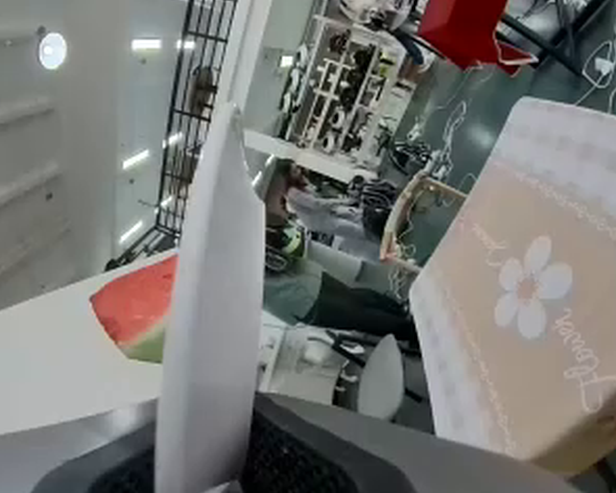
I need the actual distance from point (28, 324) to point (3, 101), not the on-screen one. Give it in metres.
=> 4.13 metres
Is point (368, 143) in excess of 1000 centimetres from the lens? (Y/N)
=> N
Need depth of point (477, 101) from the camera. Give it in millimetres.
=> 2387 millimetres
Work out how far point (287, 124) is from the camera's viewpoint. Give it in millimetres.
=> 4908 millimetres
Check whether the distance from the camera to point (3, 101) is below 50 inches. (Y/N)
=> N
